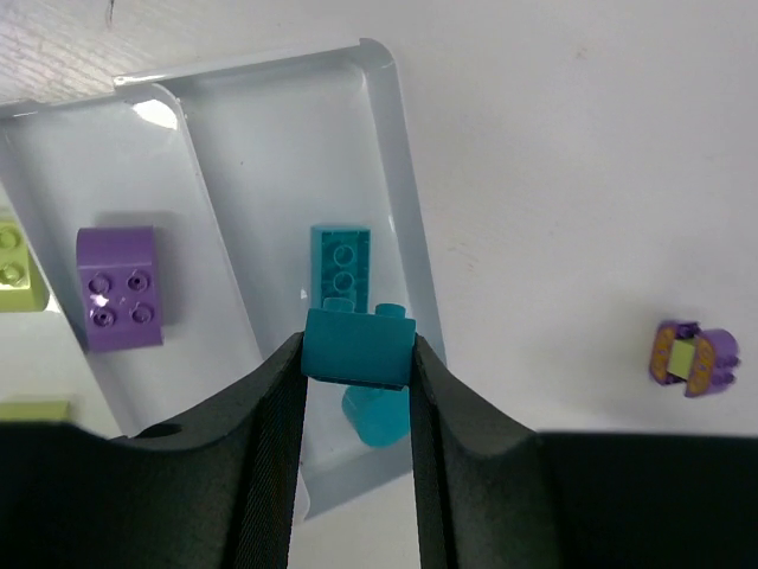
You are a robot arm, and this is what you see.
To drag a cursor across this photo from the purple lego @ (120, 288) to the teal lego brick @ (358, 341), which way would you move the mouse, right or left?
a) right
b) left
a)
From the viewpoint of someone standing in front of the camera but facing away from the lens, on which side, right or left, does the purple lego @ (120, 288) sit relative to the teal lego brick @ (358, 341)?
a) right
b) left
b)
